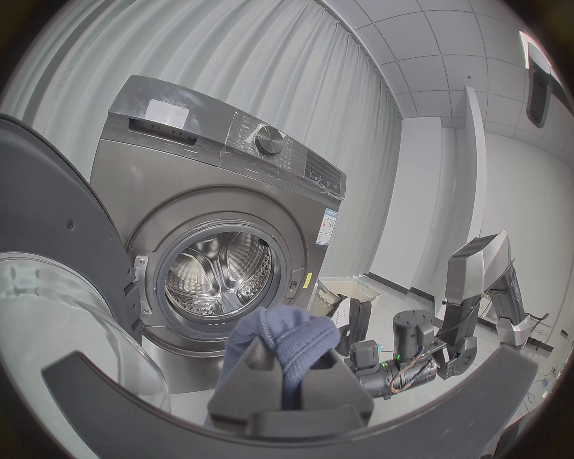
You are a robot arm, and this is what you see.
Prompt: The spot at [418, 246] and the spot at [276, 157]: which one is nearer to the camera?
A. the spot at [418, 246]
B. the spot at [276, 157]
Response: B

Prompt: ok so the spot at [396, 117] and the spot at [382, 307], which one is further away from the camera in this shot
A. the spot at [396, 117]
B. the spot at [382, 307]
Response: A

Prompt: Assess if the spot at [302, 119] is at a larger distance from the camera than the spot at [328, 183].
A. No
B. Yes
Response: B

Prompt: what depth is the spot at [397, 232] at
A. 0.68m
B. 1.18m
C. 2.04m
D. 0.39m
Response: C

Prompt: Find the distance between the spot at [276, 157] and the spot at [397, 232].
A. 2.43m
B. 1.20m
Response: A

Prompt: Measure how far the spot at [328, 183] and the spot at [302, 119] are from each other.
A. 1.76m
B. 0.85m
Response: B

